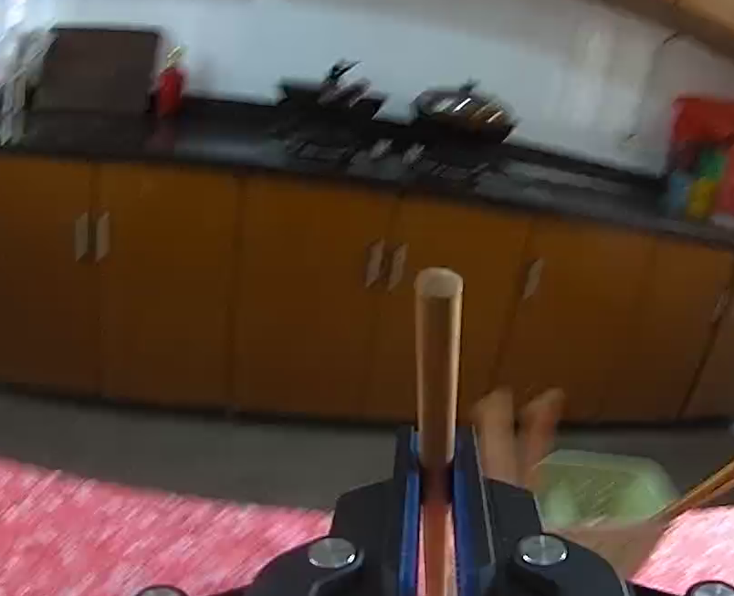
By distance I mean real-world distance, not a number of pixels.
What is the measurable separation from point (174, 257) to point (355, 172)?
0.49 meters

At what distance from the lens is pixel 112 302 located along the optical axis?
135.8 cm

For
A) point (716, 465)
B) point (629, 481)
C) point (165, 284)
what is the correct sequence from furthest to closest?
point (716, 465) → point (165, 284) → point (629, 481)

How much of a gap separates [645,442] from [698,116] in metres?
1.25

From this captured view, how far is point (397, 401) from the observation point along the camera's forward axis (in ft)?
5.22

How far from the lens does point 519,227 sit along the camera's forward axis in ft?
4.67

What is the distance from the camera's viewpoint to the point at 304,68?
1726 millimetres

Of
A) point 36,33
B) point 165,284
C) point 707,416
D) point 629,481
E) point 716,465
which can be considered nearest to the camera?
point 629,481

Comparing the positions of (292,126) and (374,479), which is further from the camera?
(292,126)

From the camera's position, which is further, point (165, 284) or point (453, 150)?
point (453, 150)

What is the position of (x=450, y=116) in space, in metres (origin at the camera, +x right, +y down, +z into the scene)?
(0.224, -0.507, 1.496)

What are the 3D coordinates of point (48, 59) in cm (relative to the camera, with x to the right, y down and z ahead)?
(-107.3, -77.6, 152.1)

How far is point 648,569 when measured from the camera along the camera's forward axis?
0.43 meters

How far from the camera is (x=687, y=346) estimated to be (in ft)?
5.43

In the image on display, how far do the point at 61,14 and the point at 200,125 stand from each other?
715mm

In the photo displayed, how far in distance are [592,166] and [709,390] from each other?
3.131 feet

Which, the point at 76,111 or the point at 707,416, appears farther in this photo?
the point at 707,416

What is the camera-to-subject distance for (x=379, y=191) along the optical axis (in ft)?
4.40

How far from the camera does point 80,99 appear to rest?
62.35 inches

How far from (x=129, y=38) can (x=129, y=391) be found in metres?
1.09

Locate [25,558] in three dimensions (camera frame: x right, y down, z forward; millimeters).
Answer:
(-270, 194, 340)

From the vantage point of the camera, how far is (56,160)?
1199mm

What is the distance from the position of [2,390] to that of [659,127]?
2.51m
